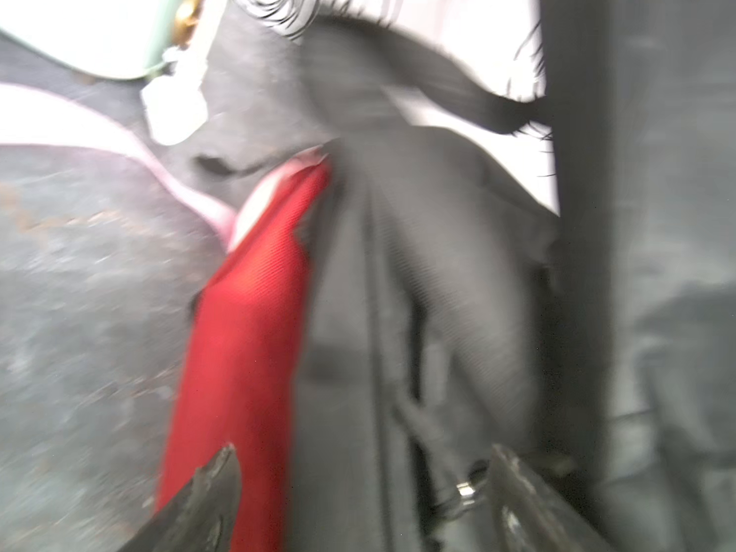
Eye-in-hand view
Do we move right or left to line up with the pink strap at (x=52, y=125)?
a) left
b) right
a
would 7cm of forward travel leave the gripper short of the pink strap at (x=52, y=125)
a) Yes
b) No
a
